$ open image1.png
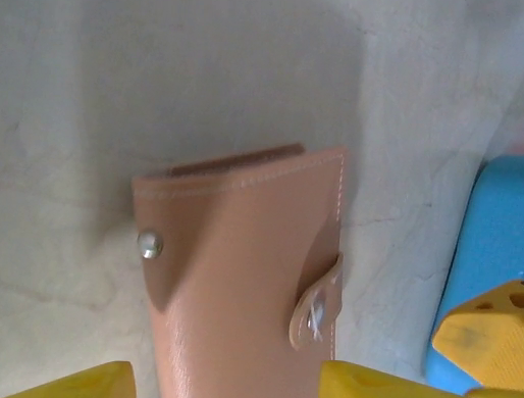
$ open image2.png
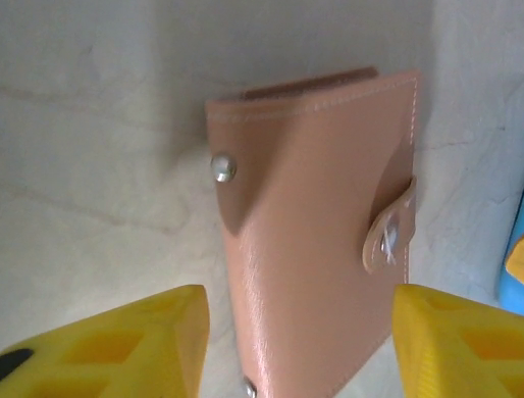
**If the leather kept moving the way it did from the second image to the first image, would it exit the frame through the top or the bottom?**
The bottom.

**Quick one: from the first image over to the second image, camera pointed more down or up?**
Down.

